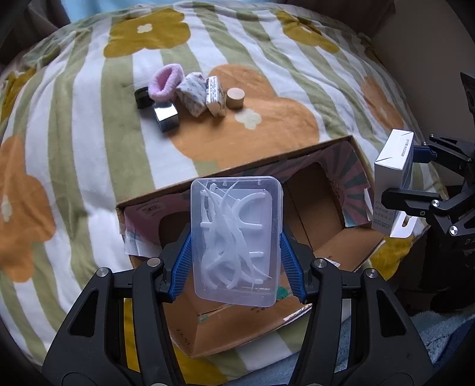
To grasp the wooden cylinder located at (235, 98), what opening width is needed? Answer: roughly 3.2cm
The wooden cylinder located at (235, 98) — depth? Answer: 29.0cm, roughly.
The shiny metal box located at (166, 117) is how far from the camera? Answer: The depth is 25.4cm.
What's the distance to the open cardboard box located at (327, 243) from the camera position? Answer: 25.6cm.
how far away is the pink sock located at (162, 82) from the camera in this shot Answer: I'd estimate 26.0cm.
